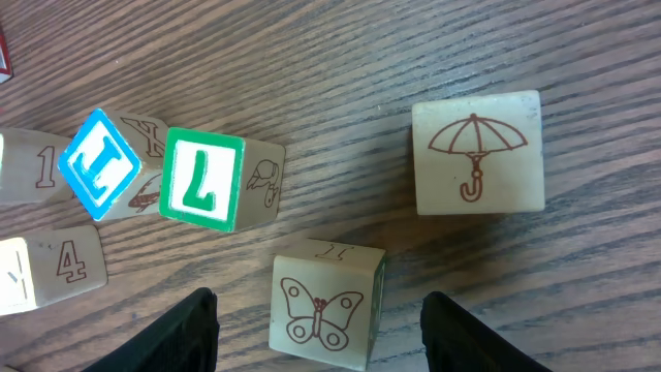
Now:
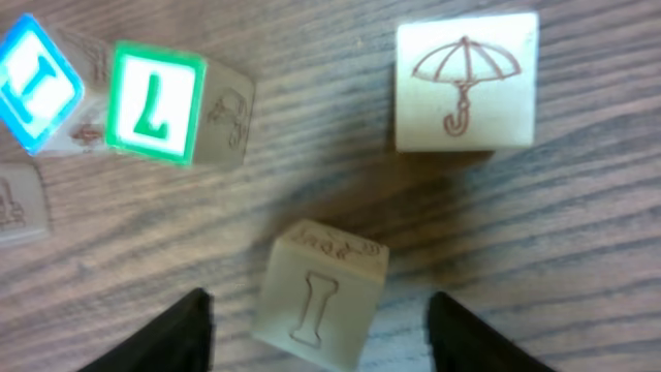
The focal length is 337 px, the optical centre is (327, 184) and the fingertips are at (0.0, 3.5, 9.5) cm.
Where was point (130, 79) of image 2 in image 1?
[181, 159]
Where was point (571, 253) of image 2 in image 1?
[598, 300]
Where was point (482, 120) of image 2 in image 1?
[495, 187]
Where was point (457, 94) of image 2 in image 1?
[470, 164]
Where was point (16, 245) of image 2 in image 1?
[80, 298]
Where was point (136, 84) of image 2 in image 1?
[186, 164]
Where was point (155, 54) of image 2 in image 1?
[202, 138]
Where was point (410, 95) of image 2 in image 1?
[427, 165]
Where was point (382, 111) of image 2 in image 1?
[403, 168]
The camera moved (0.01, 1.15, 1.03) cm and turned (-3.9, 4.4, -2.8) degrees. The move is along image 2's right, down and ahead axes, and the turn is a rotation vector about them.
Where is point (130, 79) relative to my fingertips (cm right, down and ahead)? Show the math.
Same point in image 1: (181, 159)
Lens distortion: small
With the camera's turn undone = (181, 159) rotated by (3.9, -4.4, 2.8) degrees = (150, 126)
Parallax in y = 126 - 79 = 47 px
Pixels from centre = 126 - 184 = -58 px
Depth = (focal length × move down - pixels from centre × move ahead) / parallax = (337 × 1.15 - (-58) × 1.03) / 47 = (387.55 - (-59.74)) / 47 = 447.29 / 47 = 9.5 cm
Right of the camera = (x - centre x) × depth / focal length = (130 - 327) × 9.5 / 337 = -5.6 cm
Down from the camera = (y - centre y) × depth / focal length = (79 - 184) × 9.5 / 337 = -3.0 cm
Offset = (right, down, depth) - fingertips = (-5.6, -3.0, 9.5) - (0.0, 3.5, 9.5) = (-5.6, -6.5, 0.0) cm
Would closing now pinch that exact spot? no
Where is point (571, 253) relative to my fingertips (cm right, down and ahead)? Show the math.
Same point in image 1: (598, 300)
Lens distortion: small
With the camera's turn undone = (598, 300) rotated by (3.9, -4.4, 2.8) degrees = (548, 281)
Parallax in y = 281 - 253 = 28 px
Pixels from centre = 281 - 184 = 97 px
Depth = (focal length × move down - pixels from centre × move ahead) / parallax = (337 × 1.15 - 97 × 1.03) / 28 = (387.55 - 99.91) / 28 = 287.64 / 28 = 10.3 cm
Right of the camera = (x - centre x) × depth / focal length = (571 - 327) × 10.3 / 337 = 7.5 cm
Down from the camera = (y - centre y) × depth / focal length = (253 - 184) × 10.3 / 337 = 2.1 cm
Offset = (right, down, depth) - fingertips = (7.5, 2.1, 10.3) - (0.0, 3.5, 9.5) = (7.5, -1.4, 0.8) cm
Would closing now pinch that exact spot? no
